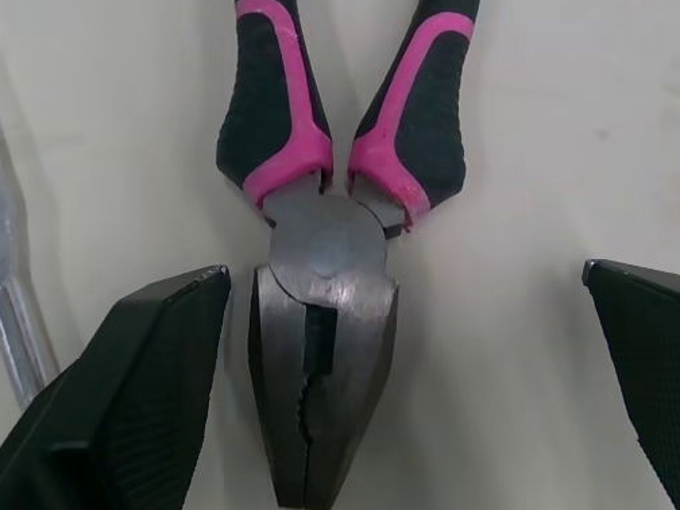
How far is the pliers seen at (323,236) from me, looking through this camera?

9.3 cm

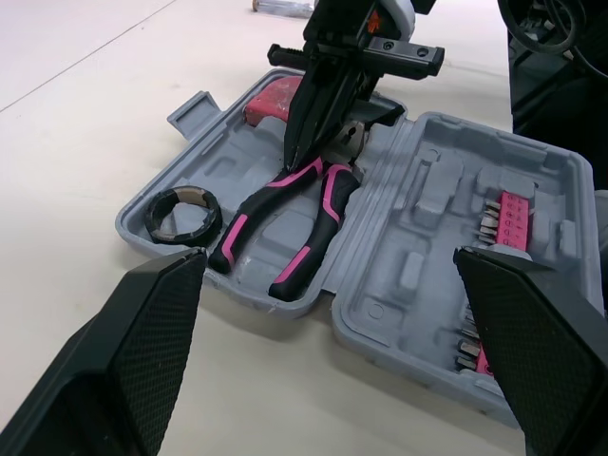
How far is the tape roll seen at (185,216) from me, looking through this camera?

21.2 cm

